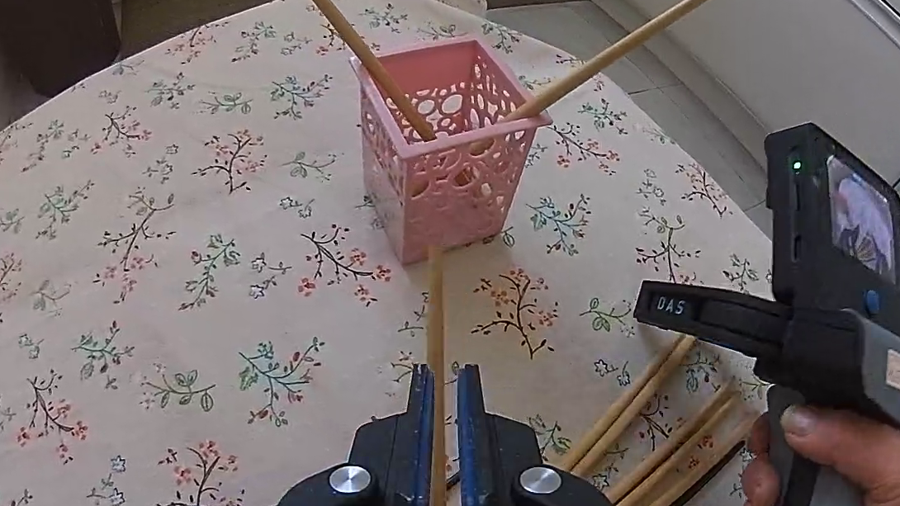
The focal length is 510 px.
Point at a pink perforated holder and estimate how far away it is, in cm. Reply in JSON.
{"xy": [446, 191], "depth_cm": 25.6}
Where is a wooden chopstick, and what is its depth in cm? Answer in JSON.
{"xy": [561, 87], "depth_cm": 21.7}
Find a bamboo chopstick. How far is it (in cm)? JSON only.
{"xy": [363, 49], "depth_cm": 23.5}
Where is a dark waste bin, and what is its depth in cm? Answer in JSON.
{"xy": [46, 27], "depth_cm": 58.2}
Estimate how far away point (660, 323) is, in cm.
20.5
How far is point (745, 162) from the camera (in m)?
0.81
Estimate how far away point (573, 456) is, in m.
0.25
